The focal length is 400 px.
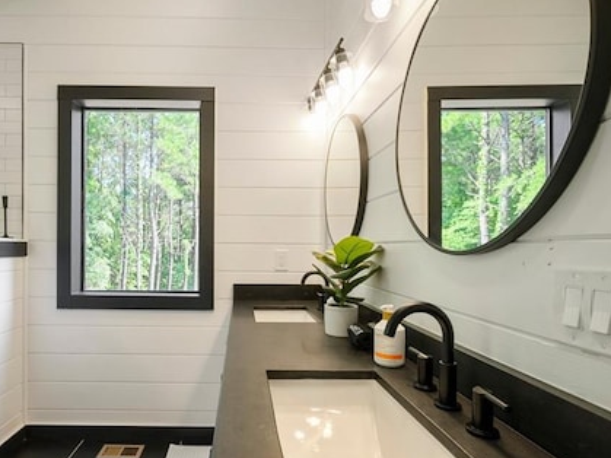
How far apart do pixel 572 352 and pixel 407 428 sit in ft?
1.13

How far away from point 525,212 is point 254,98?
6.75 ft

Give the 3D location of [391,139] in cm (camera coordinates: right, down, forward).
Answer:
(29, -32, 153)

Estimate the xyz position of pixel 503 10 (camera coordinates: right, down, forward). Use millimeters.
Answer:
(387, -436, 913)

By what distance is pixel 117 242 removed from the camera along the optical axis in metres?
2.51

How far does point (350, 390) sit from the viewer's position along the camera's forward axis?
42.1 inches

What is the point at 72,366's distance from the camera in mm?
2252

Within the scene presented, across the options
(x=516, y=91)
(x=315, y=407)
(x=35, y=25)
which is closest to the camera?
(x=516, y=91)

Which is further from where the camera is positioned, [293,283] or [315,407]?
[293,283]

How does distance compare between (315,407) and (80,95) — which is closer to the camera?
(315,407)

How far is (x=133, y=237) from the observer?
254 cm

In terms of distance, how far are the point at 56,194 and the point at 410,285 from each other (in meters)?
2.12

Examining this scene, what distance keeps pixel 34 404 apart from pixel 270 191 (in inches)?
77.4

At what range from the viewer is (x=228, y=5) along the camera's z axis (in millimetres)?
2555

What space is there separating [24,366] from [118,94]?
1777 millimetres

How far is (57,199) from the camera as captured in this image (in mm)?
2289

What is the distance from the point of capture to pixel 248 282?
8.20ft

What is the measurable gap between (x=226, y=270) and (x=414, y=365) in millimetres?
1535

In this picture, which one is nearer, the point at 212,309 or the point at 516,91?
the point at 516,91

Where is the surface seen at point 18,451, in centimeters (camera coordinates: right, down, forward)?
(-164, 128, 203)

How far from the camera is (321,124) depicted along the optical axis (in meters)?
2.62

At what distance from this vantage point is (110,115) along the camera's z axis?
8.33 feet

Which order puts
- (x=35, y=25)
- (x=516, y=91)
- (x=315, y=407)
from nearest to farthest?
(x=516, y=91), (x=315, y=407), (x=35, y=25)
